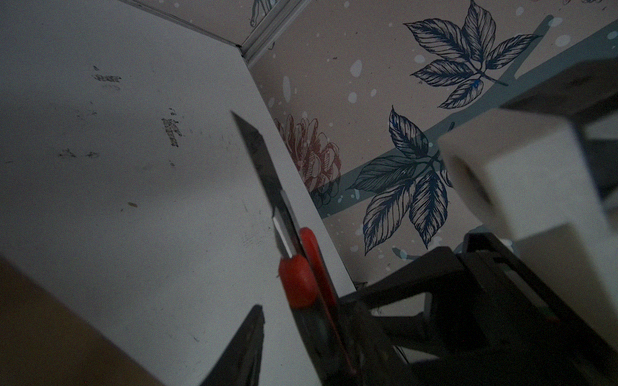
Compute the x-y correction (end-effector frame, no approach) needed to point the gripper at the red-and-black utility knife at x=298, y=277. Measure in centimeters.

left 0.3 centimeters / up 2.2 centimeters

